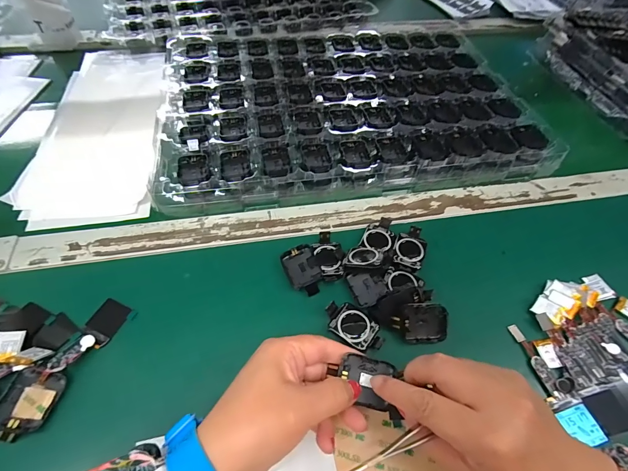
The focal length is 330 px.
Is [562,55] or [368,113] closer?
[368,113]

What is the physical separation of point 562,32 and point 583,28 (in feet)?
0.126

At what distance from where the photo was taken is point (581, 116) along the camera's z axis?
1.815ft

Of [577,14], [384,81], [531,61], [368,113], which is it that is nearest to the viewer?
[368,113]

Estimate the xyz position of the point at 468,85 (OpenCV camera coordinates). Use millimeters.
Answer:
(232, -226, 495)

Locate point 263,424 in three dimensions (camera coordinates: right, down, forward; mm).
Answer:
(-28, 102, 179)

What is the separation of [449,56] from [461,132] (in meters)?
0.211

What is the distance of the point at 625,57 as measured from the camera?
51.7 centimetres

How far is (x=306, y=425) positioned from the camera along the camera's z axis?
186 mm

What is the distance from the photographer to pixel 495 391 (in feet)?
0.606

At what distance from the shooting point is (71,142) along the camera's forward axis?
0.432m

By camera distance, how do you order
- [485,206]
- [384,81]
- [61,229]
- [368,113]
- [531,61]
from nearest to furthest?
[61,229], [485,206], [368,113], [384,81], [531,61]

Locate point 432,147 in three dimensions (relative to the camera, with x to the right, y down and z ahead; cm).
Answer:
(14.6, -10.8, 40.4)

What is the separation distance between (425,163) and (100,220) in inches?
14.71

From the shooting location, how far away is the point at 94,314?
290 mm

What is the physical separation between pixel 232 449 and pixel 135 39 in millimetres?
632

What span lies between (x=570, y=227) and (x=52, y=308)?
0.564m

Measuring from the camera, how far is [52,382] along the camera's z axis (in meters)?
0.254

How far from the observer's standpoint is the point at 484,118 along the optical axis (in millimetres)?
447

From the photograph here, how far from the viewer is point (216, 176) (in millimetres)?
358

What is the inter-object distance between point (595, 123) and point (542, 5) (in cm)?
37.9

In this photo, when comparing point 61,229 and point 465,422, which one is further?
point 61,229
